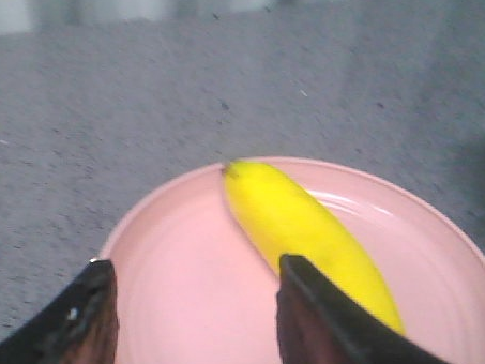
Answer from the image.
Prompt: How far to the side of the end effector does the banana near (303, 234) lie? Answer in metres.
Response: 0.055 metres right

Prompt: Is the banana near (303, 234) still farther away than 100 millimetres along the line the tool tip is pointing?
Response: yes

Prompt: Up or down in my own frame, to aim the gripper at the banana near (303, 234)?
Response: down

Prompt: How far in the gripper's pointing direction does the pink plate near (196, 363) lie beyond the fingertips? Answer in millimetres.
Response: 104 millimetres

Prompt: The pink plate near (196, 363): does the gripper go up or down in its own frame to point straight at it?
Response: down

